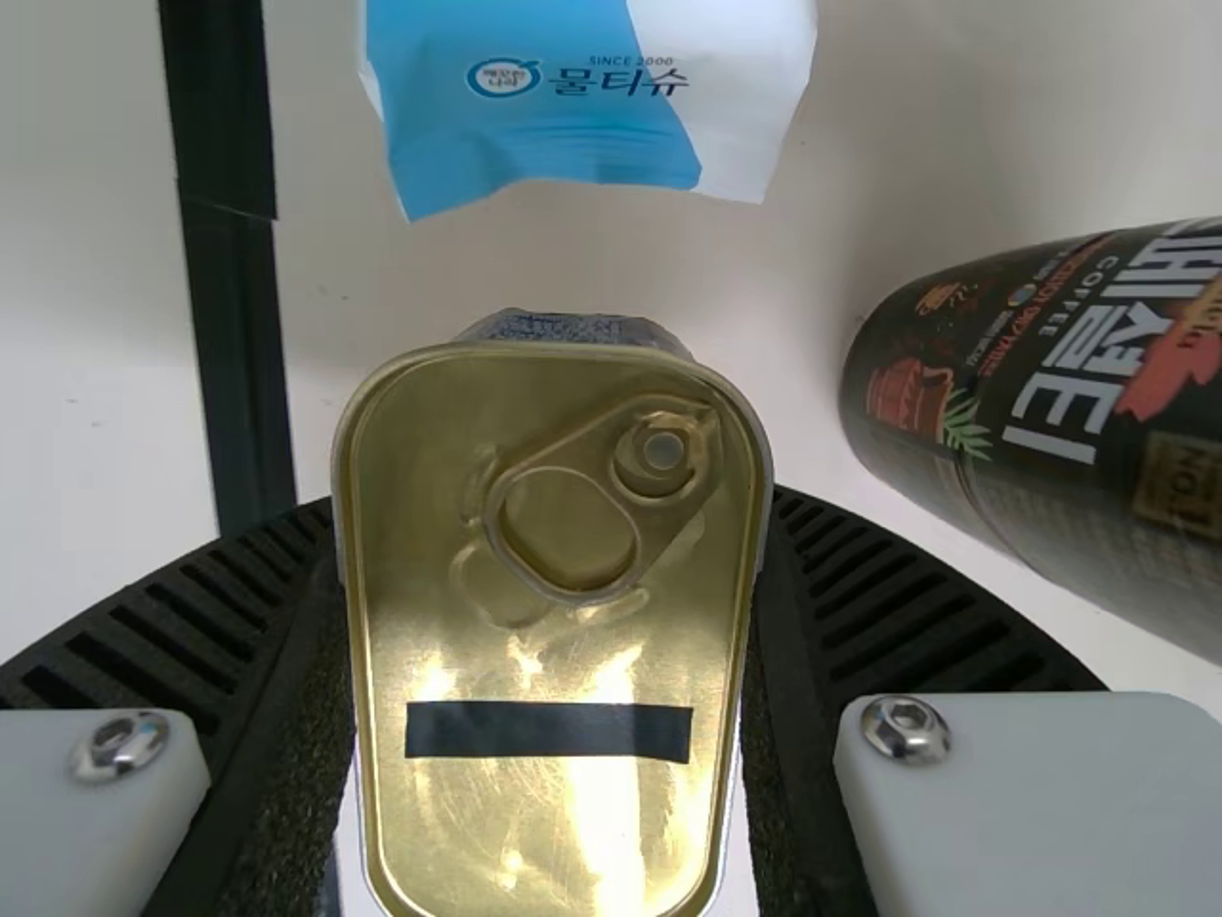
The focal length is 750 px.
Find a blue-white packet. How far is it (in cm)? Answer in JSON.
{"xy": [669, 94], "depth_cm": 14.1}
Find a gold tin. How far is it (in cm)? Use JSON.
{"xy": [554, 486], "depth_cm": 9.6}
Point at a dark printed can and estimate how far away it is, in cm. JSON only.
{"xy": [1033, 390], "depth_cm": 12.7}
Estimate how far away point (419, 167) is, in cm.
14.5
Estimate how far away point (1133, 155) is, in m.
0.206
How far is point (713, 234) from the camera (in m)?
0.186
